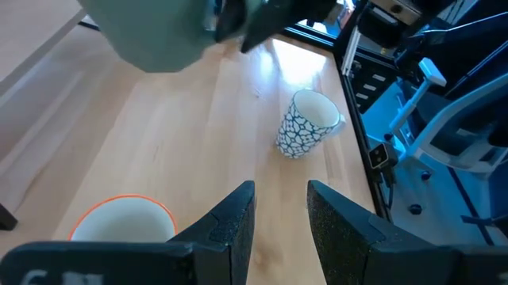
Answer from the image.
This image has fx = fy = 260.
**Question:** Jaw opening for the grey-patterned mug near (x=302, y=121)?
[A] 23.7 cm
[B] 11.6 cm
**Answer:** [B] 11.6 cm

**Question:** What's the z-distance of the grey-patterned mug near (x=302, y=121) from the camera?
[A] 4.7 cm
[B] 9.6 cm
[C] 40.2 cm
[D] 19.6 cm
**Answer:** [C] 40.2 cm

